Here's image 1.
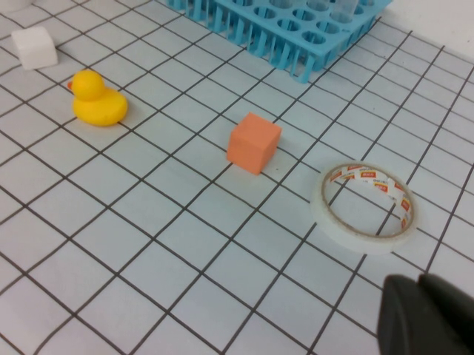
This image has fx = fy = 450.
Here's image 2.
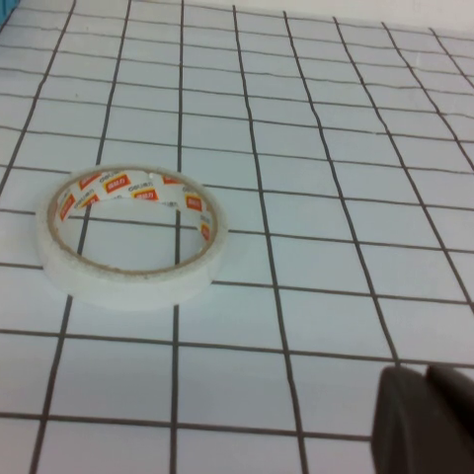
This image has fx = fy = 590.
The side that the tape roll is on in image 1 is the right.
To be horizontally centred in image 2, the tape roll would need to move right.
